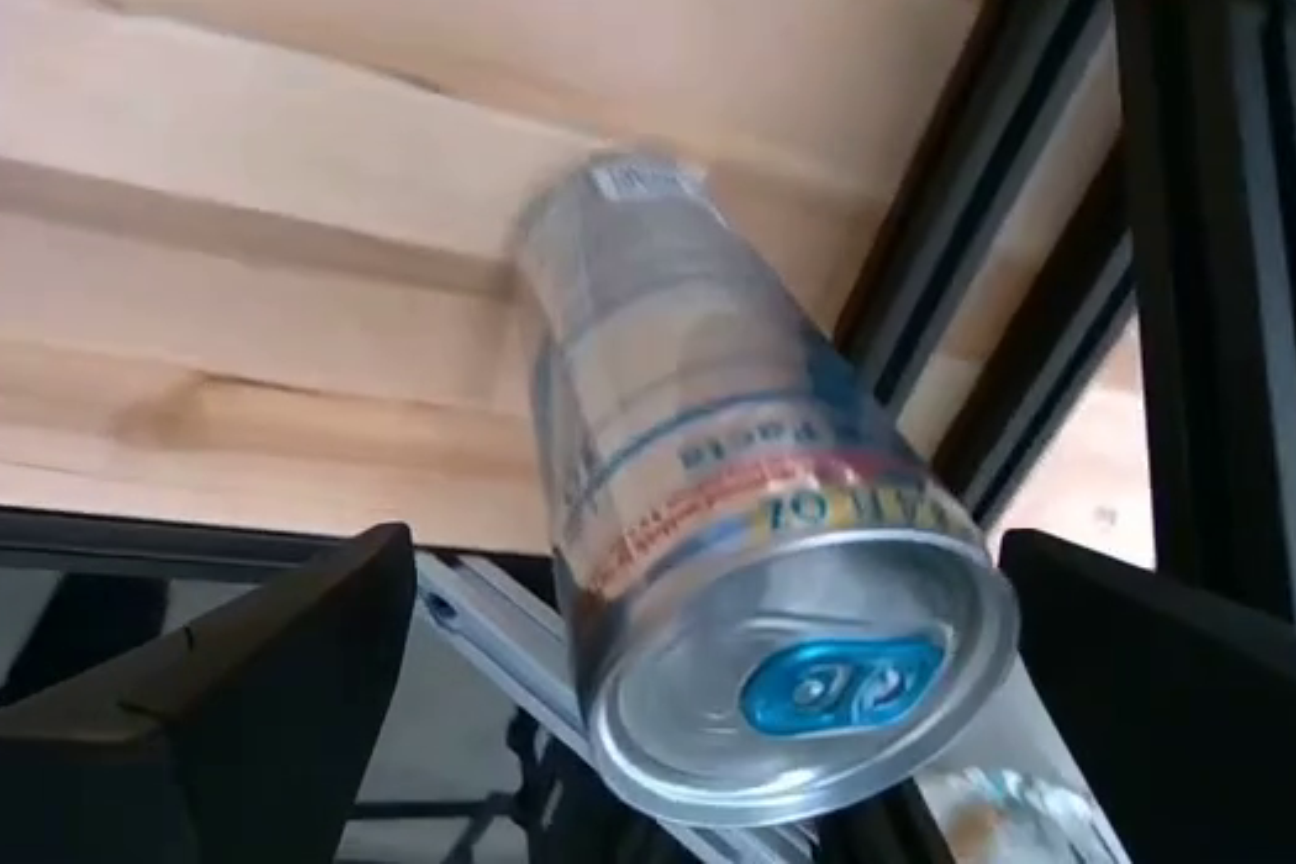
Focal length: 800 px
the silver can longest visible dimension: 0.087 m.
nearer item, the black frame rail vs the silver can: The silver can.
